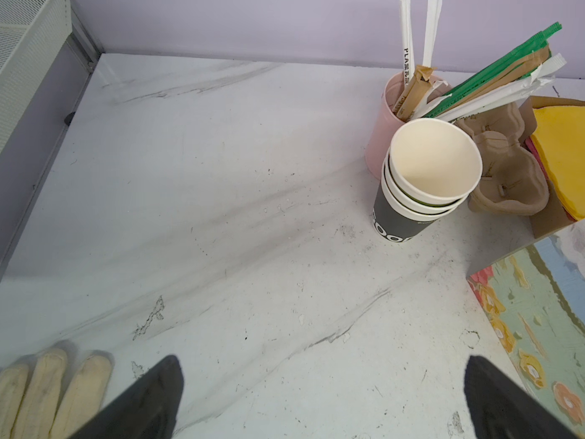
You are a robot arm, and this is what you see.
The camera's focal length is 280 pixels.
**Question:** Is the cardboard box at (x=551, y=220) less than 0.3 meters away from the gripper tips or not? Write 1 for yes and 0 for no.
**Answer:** 0

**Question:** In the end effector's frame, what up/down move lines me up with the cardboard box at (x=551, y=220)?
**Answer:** down 0.093 meters

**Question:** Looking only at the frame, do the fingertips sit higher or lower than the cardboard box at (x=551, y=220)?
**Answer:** lower

